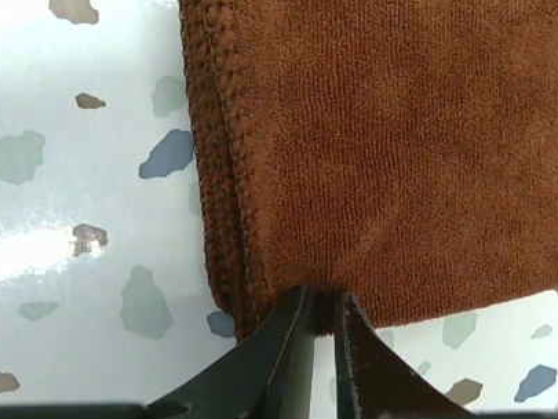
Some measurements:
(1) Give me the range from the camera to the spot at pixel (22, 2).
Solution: 12.6cm.
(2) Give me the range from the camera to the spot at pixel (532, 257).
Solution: 15.6cm.
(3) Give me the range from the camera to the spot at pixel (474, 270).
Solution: 15.4cm.
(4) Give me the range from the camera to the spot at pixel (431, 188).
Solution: 14.5cm.
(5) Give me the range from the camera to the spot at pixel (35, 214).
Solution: 13.7cm.
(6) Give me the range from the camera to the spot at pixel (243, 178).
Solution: 13.5cm.
